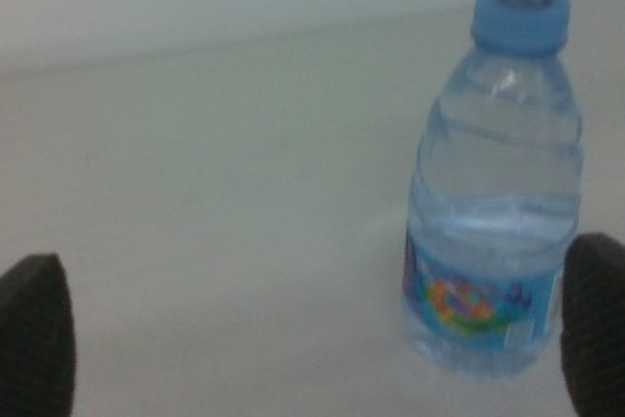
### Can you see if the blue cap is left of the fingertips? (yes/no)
no

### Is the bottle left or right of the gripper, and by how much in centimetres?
right: 6.7 centimeters

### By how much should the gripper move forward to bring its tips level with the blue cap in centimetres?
~15.5 centimeters

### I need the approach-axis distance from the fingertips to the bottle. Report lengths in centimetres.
~15.9 centimeters

